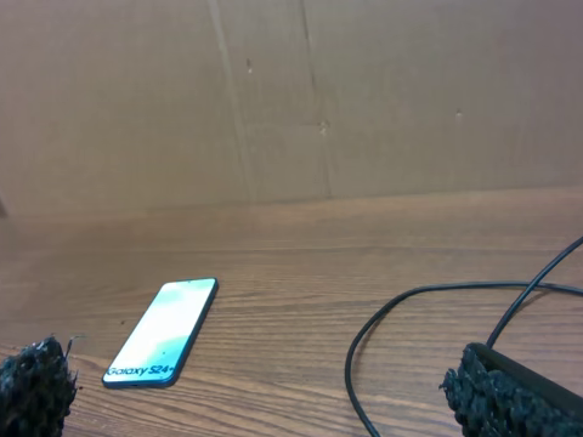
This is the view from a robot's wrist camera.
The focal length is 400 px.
the spot at (525,254) depth from viewpoint (inches):
16.8
estimated 3D distance, the spot at (525,254) to the spot at (385,191) (inches):
9.3
the spot at (56,88) distance from the spot at (532,126) (inches):
31.8
